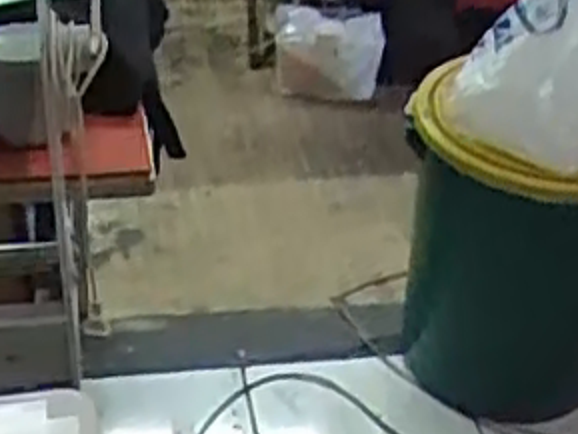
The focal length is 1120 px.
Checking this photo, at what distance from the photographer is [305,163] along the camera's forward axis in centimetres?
267.9

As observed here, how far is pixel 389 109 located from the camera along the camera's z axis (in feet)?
9.745

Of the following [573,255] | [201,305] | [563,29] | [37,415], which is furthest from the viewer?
[201,305]

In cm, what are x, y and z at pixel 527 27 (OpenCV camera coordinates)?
(36.0, -28.8, 173.4)

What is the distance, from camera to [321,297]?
246.5 centimetres

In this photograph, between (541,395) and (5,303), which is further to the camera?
(541,395)

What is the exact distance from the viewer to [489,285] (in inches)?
78.44

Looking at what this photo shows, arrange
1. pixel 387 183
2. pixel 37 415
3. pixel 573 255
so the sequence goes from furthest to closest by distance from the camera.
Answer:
pixel 387 183 → pixel 573 255 → pixel 37 415

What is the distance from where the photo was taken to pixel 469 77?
1.750 meters

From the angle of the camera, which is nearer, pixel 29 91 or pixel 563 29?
pixel 29 91

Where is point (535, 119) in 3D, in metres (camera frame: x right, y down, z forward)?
(0.356, -0.142, 1.658)

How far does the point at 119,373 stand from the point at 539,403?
2.615ft

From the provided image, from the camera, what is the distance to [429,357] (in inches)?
79.80

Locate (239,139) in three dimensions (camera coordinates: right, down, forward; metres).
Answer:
(-0.119, -0.184, 2.644)

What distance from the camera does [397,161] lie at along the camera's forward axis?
9.331 feet

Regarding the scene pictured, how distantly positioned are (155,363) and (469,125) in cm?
70.9

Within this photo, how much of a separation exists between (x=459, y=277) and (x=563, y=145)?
0.402m

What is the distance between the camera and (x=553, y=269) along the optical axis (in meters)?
2.028

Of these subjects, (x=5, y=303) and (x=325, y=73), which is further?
(x=325, y=73)

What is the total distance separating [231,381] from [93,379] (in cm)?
24.3

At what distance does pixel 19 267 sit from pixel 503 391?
128.4cm

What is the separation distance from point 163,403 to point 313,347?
29.5 cm

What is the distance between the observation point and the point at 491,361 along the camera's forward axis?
2072mm
